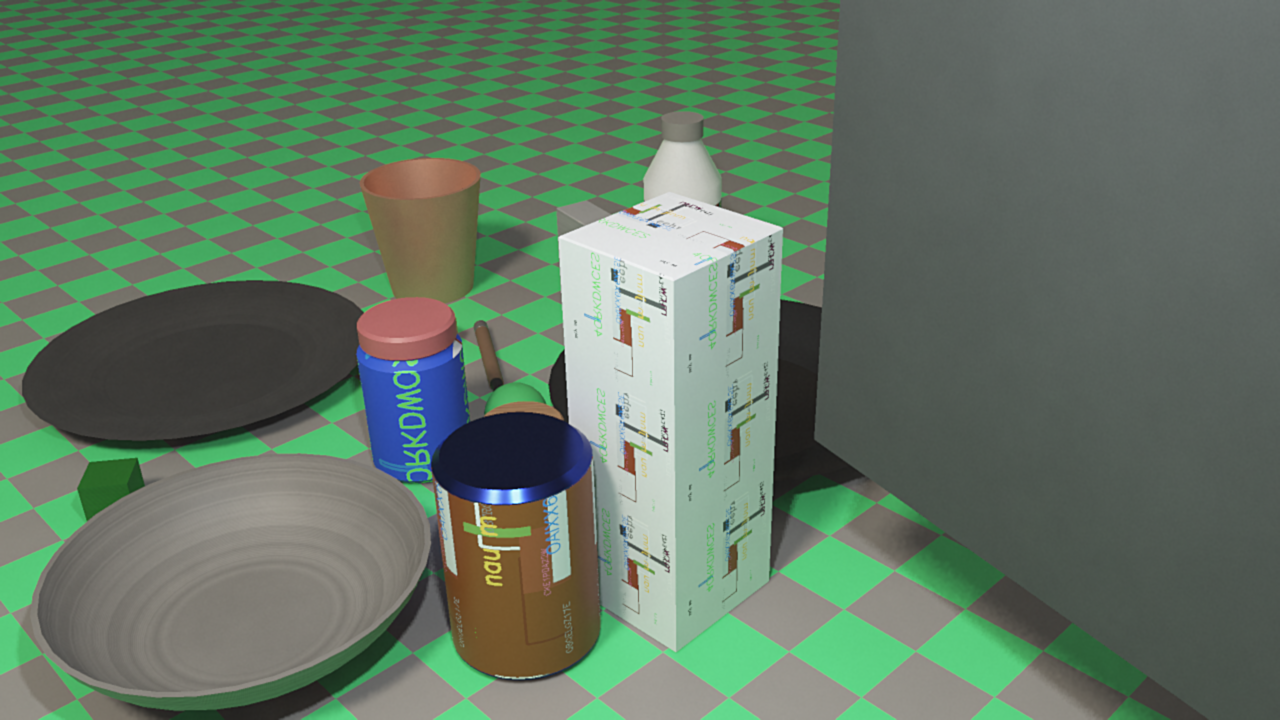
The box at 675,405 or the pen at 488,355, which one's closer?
The box
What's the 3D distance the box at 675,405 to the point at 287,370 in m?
0.411 m
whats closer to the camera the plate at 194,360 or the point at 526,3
The plate at 194,360
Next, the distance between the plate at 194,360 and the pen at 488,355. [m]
0.211 m
